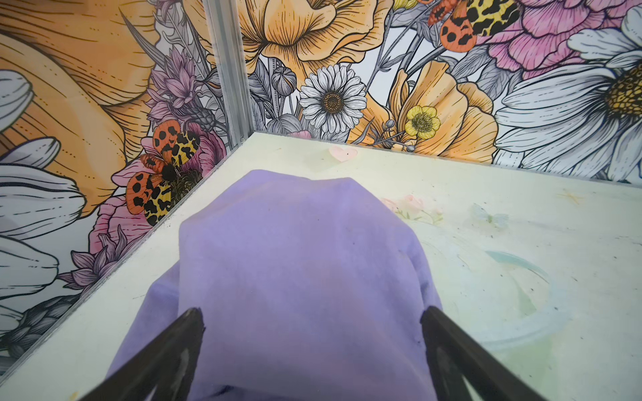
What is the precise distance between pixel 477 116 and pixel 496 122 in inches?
1.21

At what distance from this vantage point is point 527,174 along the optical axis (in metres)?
0.36

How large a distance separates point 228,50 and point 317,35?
0.16m

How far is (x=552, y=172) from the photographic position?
39.7 centimetres

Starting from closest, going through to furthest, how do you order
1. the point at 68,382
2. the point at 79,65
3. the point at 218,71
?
1. the point at 68,382
2. the point at 79,65
3. the point at 218,71

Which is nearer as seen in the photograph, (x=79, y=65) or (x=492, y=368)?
(x=492, y=368)

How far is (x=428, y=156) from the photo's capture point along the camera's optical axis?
1.328ft

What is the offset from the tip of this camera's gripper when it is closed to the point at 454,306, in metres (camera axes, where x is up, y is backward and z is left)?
(-0.046, -0.112, -0.130)

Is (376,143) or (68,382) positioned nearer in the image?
(68,382)

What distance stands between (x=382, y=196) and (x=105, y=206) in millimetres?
345

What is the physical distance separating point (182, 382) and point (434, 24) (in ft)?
1.46

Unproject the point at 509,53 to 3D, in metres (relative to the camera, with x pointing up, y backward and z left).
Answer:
(0.188, -0.323, -0.282)

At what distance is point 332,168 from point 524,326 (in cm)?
27.3

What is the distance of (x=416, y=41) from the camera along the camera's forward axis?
0.34m

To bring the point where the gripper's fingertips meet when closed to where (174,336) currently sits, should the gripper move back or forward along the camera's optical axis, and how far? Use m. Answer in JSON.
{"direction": "back", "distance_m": 0.019}

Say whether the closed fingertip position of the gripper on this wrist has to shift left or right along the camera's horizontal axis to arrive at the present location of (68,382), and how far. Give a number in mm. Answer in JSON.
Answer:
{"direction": "left", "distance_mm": 177}

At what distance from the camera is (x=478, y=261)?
241mm

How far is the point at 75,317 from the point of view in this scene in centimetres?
19.5

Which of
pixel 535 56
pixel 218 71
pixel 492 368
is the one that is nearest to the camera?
pixel 492 368

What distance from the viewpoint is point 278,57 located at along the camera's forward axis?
1.351 feet

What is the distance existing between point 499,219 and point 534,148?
0.646ft

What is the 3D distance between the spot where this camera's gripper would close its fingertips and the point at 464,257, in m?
0.22

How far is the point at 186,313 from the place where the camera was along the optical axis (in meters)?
0.09

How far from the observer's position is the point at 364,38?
360 millimetres

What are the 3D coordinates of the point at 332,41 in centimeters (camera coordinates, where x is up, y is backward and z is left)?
(23.6, -37.5, -3.1)

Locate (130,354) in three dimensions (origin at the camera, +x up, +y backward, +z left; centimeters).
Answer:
(-10.3, -15.4, 12.5)

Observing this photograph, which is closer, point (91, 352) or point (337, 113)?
point (91, 352)
